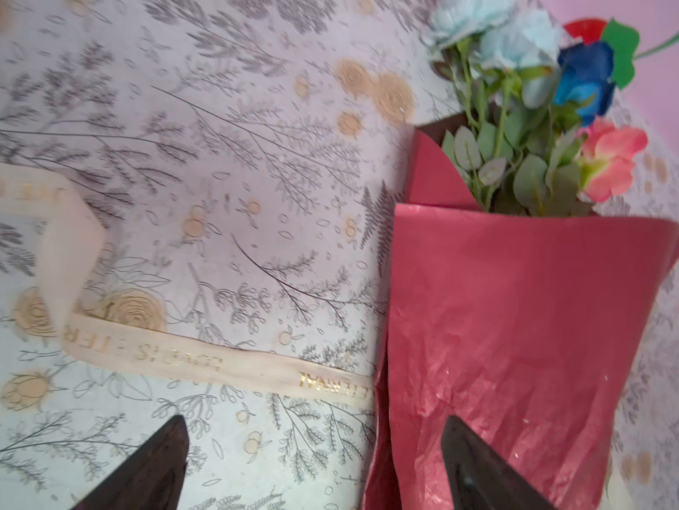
Looking through the camera, the surface at column 234, row 389 is about 181 mm away.
Of the ribbon at column 185, row 358 and the surface at column 272, row 33, the more remote from the camera is the surface at column 272, row 33.
Of the surface at column 152, row 440 and the surface at column 181, row 96, the lower depth value goes to the surface at column 152, row 440.
From where the picture was taken, the surface at column 635, row 340 is about 205 mm away.
